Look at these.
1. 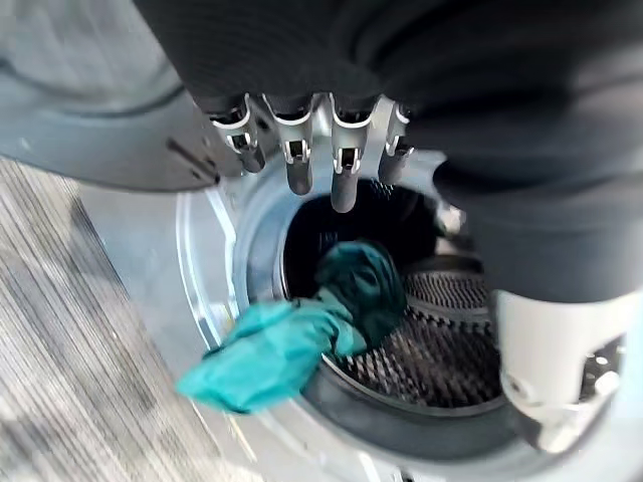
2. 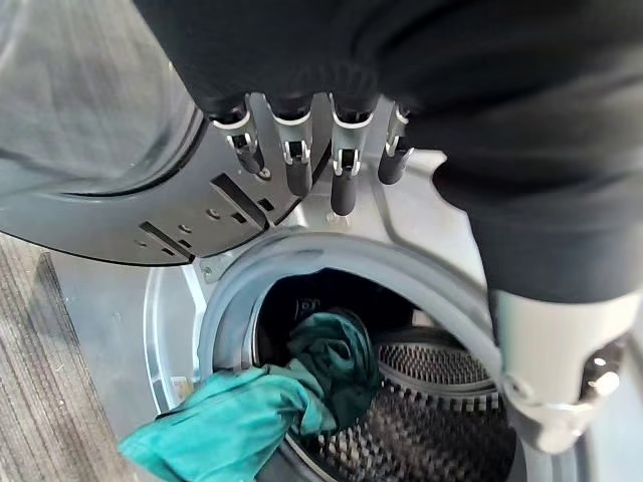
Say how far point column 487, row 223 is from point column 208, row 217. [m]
About 0.206 m.

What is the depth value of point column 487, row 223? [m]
About 0.062 m.

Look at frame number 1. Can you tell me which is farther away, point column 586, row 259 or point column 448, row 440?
Point column 448, row 440.

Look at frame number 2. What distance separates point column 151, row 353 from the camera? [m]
About 0.376 m.

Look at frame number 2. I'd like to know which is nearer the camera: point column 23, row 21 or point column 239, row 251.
Point column 23, row 21.

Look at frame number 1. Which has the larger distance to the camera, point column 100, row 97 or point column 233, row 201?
Point column 233, row 201.

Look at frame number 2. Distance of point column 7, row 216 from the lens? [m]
About 0.247 m.

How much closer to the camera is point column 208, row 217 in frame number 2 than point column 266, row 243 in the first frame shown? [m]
0.129 m.

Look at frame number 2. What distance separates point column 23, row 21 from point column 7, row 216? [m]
About 0.164 m.

